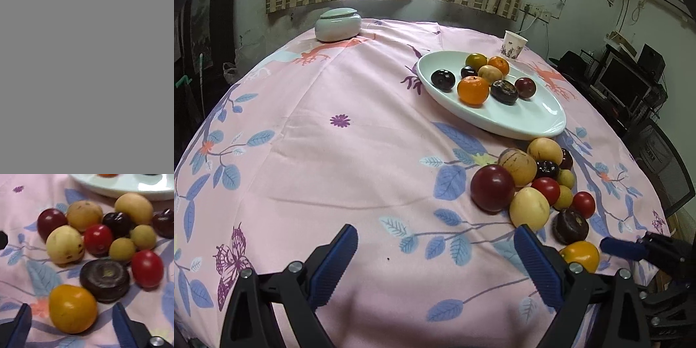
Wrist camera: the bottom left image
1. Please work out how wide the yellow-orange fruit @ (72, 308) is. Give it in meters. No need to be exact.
0.04 meters
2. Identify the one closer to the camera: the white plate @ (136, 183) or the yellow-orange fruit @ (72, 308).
the yellow-orange fruit
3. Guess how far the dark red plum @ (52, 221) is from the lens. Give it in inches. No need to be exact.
8 inches
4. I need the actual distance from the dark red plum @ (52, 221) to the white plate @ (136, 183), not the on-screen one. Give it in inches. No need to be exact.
6 inches
